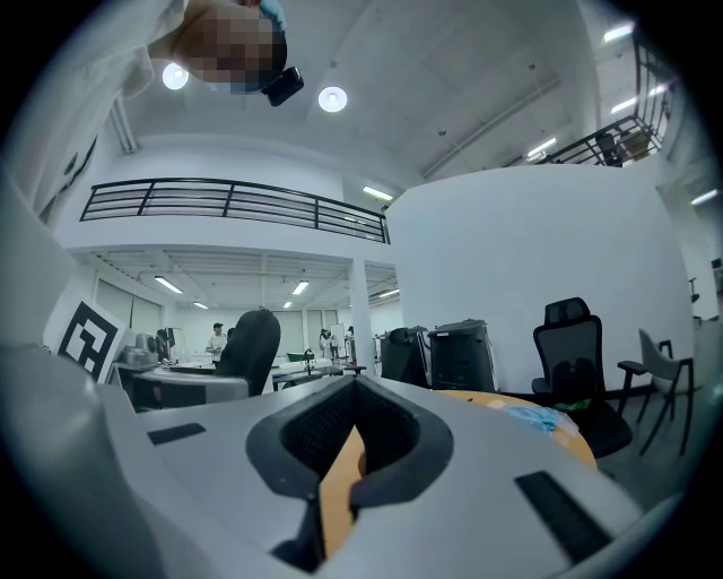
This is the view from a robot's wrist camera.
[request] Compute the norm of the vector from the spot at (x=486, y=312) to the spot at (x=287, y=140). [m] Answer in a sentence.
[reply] The spot at (x=287, y=140) lies at a distance from the spot at (x=486, y=312) of about 4.536 m.
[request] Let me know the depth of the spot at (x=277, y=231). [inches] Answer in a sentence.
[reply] Seen from the camera, the spot at (x=277, y=231) lies at a depth of 86.4 in.
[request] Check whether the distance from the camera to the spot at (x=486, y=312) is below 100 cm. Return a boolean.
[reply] False
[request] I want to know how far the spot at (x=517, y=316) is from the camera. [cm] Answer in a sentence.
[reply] The spot at (x=517, y=316) has a depth from the camera of 145.1 cm.
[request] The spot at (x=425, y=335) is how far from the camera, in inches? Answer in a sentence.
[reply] The spot at (x=425, y=335) lies at roughly 83.4 in from the camera.
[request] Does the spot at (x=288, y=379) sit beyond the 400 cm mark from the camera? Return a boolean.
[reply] False
